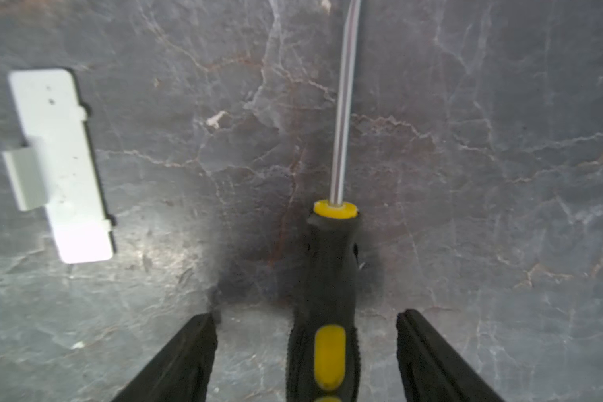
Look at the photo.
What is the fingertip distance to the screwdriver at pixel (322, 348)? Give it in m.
0.010 m
